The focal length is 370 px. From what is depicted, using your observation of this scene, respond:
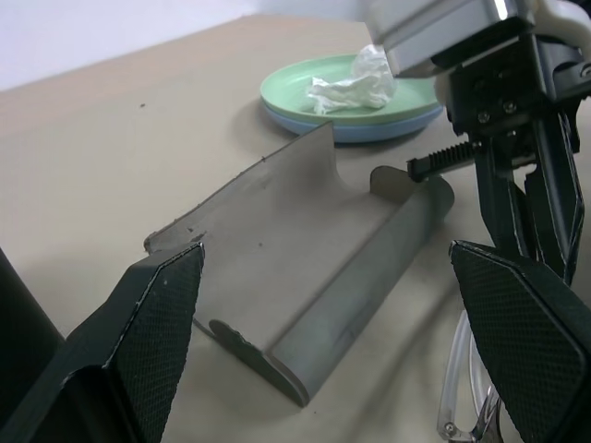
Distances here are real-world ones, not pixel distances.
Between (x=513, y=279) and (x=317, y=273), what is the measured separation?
0.147 meters

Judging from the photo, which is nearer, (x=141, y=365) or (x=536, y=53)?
(x=141, y=365)

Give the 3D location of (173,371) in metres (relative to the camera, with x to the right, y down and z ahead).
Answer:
(-0.026, 0.032, 0.077)

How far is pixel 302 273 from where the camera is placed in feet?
0.707

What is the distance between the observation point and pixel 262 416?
0.153 metres

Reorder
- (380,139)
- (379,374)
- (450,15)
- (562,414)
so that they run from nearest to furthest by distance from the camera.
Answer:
1. (562,414)
2. (450,15)
3. (379,374)
4. (380,139)

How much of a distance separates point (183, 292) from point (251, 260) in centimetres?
13.8

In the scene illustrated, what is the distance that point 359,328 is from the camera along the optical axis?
178 millimetres

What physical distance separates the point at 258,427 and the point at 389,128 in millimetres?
250

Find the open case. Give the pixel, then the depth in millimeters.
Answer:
(305, 278), 212 millimeters

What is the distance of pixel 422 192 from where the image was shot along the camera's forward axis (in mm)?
214

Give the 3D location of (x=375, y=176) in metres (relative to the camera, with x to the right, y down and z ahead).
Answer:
(0.057, -0.033, 0.261)

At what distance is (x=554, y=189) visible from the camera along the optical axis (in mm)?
130

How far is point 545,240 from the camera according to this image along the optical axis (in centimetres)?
12.9

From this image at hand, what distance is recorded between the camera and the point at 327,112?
14.46 inches

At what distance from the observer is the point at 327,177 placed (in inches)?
10.84

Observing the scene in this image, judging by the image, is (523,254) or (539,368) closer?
(539,368)

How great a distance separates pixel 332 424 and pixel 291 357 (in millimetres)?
33
